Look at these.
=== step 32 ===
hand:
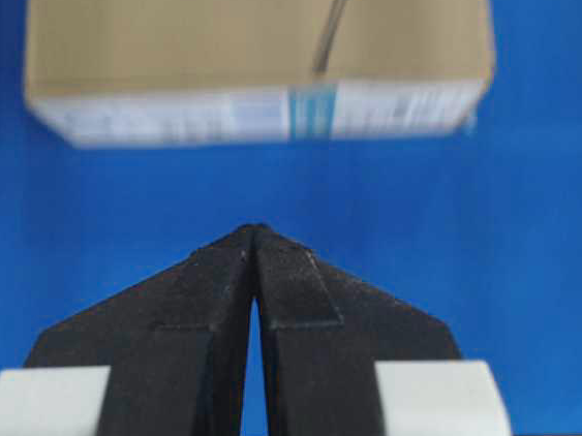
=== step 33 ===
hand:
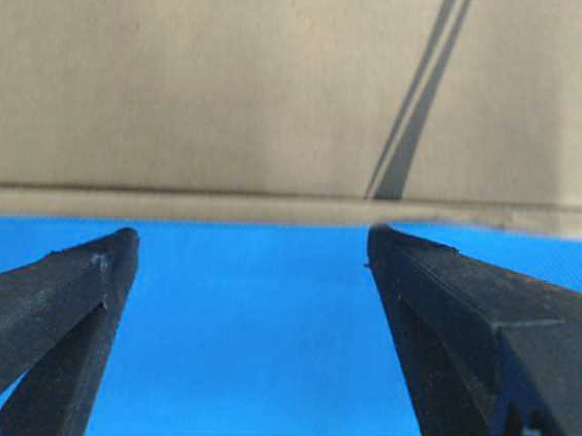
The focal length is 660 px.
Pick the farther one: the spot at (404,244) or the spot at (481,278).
The spot at (404,244).
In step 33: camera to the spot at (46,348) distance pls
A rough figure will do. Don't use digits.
Eleven centimetres.
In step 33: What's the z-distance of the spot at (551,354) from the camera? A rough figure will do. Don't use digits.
Nine centimetres.
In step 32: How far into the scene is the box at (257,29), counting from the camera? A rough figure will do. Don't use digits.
Twenty-nine centimetres.
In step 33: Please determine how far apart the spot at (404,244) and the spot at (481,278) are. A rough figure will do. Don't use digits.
Three centimetres.
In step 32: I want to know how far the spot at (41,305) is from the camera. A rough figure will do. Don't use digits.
Thirty-three centimetres.
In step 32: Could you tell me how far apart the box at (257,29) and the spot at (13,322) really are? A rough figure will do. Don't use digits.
Nineteen centimetres.
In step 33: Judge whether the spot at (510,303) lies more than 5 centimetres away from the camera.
Yes.
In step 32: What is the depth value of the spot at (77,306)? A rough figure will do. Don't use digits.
Thirty-three centimetres.
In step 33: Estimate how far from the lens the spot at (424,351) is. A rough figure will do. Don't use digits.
Fourteen centimetres.
